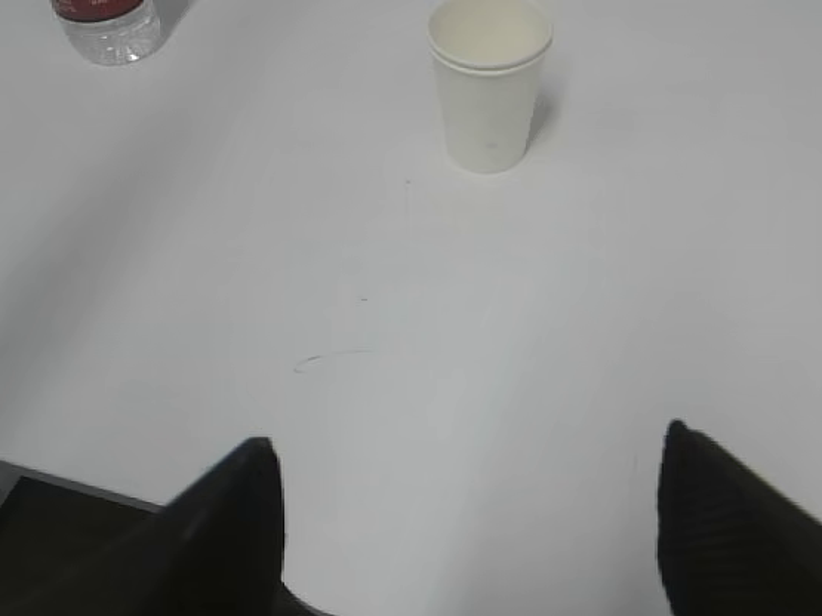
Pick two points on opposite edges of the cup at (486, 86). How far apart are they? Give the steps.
Physical size ≈ 6.0 cm
Endpoints: (437, 86), (538, 86)
Size in the image = 538 - 437 = 101 px
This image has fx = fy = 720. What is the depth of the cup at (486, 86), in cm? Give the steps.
Depth = focal length * physical size / size in the image = 720 * 6.0 / 101 = 42.8 cm
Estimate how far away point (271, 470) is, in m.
0.114
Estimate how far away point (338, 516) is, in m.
0.340
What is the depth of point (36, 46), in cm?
54.0
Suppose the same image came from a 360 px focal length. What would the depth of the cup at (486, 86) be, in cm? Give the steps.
Depth = focal length * physical size / size in the image = 360 * 6.0 / 101 = 21.4 cm
